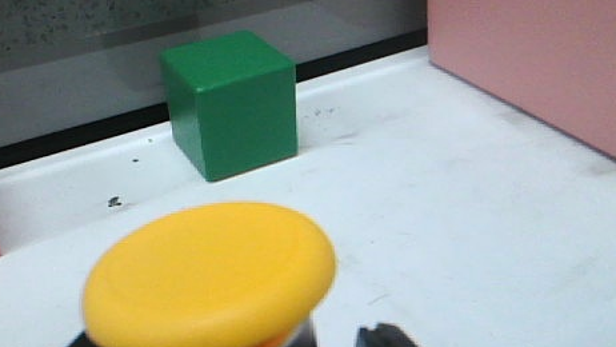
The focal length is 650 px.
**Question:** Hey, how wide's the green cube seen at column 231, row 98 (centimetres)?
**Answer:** 6.2 cm

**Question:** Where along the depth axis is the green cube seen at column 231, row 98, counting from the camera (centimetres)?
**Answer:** 28.6 cm

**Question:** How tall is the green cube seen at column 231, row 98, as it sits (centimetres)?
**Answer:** 4.9 cm

